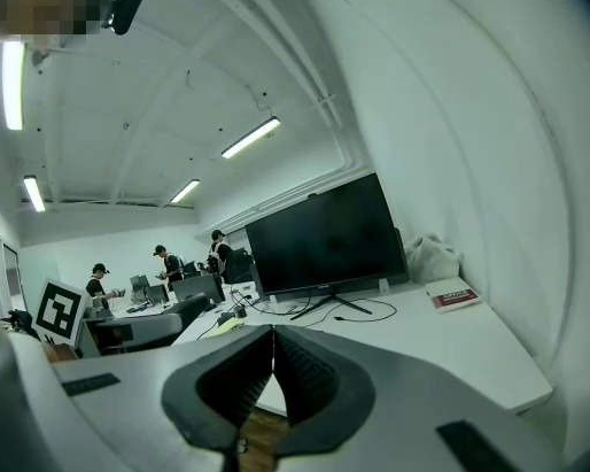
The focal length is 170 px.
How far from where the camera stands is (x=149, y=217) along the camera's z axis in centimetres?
397.3

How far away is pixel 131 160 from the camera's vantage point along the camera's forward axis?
92.52 inches

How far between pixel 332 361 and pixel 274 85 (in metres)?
3.32

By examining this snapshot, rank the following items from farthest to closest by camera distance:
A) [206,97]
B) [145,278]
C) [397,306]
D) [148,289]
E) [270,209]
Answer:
[270,209] > [145,278] > [206,97] > [148,289] > [397,306]

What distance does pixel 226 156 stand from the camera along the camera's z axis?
2.90 metres

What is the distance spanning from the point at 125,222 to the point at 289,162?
452.1 centimetres

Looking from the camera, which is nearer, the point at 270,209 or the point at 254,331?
the point at 254,331

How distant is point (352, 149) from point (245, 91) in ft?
7.21

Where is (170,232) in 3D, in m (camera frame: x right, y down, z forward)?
(-3.621, -0.097, 4.351)

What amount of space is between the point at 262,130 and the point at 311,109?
122.7 cm

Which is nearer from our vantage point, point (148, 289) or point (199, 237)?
point (148, 289)

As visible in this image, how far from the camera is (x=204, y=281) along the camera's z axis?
1214 millimetres

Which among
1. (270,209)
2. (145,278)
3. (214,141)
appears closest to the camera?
(145,278)

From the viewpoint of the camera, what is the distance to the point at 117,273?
9.433ft

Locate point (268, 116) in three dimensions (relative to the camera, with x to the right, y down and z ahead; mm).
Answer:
(-477, -2288, 2916)

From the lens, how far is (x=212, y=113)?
240.7 centimetres

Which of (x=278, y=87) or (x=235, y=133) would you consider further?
(x=235, y=133)

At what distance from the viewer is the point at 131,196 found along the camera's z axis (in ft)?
11.68

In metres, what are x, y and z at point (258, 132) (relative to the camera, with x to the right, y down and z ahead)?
(-0.566, -1.697, 2.559)

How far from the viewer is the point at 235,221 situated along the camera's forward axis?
458.0 cm

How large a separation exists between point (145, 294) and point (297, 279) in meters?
2.39

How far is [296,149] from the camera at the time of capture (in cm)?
353.7

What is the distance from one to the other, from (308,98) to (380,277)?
3.48 m
